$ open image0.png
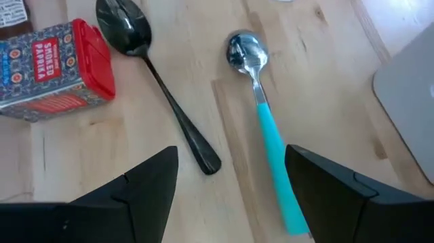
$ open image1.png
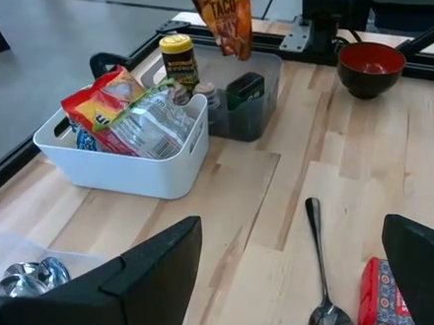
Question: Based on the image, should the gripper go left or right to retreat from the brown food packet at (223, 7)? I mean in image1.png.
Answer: Right.

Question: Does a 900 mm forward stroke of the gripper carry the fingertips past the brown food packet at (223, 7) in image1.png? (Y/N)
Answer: Y.

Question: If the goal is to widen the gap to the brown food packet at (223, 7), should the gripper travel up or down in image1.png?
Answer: Down.

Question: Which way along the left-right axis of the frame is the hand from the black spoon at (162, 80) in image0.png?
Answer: Right.

